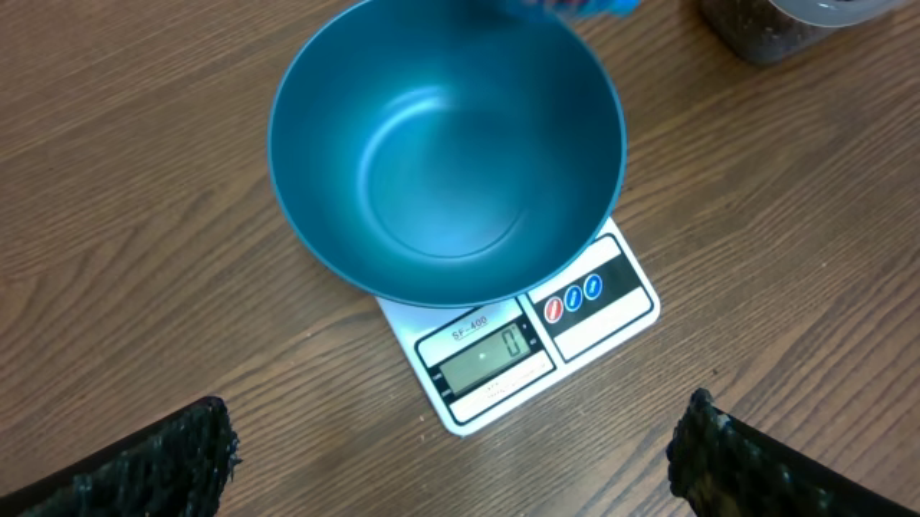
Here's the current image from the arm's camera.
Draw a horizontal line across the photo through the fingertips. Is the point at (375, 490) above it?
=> no
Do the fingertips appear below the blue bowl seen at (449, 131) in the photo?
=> yes
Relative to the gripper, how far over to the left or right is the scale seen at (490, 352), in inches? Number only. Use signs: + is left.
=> -0.7
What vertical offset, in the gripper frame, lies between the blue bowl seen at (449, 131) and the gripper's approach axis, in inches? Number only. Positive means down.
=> -0.6
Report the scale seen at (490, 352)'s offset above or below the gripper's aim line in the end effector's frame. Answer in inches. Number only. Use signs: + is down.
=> 3.9
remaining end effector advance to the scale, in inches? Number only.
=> 6.0
